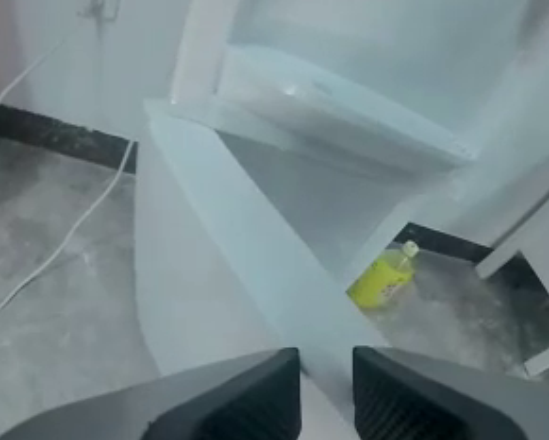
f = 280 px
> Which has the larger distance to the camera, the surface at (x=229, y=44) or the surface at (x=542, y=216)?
The surface at (x=542, y=216)
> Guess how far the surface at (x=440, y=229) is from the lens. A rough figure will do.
0.84 metres
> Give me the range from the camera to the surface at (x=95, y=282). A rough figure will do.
0.46 metres
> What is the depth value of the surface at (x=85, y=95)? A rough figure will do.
0.53 metres
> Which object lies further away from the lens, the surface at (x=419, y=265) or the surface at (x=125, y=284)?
The surface at (x=419, y=265)
